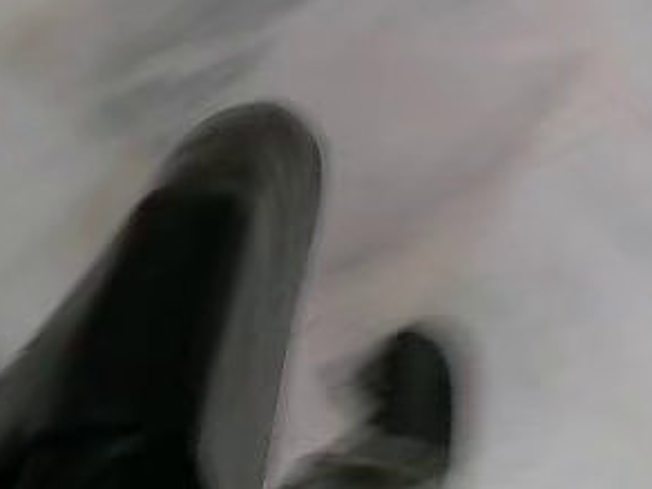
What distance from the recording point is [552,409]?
0.680 metres

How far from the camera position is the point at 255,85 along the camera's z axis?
682 millimetres

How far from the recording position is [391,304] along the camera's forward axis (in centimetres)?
68.3

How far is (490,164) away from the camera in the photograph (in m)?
0.664

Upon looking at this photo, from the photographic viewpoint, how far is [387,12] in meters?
0.664

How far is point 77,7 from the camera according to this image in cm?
73.0

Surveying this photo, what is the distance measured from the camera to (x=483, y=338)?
67.9cm

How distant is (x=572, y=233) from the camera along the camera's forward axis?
664 mm
